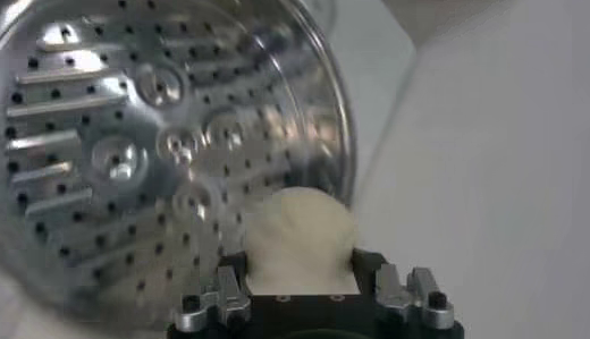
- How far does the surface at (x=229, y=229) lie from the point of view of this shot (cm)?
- 35 cm
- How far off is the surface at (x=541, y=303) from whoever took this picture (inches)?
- 14 in
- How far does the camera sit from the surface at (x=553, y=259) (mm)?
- 384 mm
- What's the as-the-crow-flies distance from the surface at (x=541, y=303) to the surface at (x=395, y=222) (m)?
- 0.22 m
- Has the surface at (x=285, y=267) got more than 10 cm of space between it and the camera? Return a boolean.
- true
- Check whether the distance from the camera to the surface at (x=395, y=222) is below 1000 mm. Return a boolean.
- true
